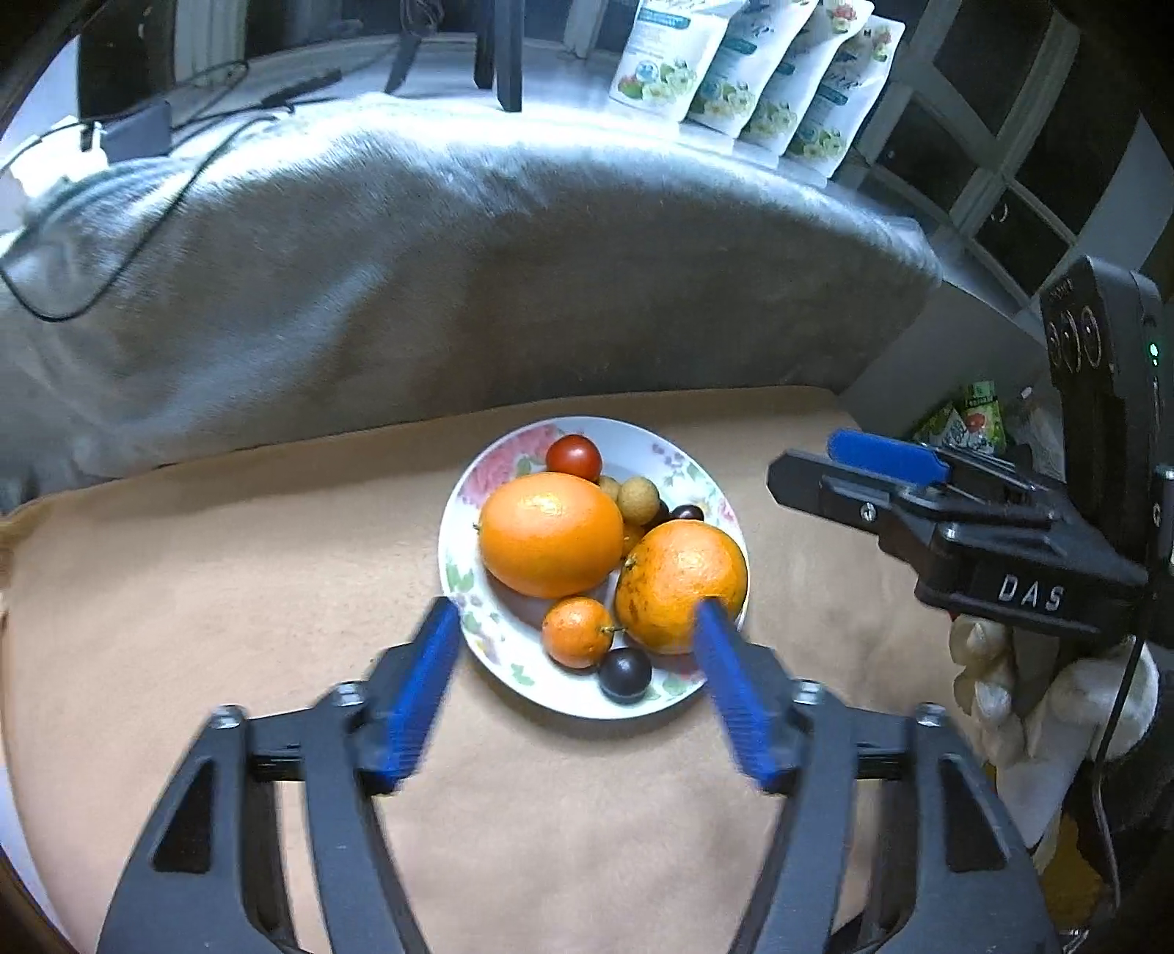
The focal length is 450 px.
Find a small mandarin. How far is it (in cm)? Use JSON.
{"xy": [576, 630], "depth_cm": 21.1}
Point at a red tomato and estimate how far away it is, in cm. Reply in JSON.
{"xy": [572, 455], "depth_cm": 25.6}
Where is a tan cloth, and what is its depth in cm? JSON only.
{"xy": [219, 587], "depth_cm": 20.4}
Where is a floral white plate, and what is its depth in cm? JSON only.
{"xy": [662, 448], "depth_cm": 29.2}
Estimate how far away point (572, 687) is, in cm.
21.2
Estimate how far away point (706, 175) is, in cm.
18.9
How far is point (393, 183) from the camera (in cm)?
14.5
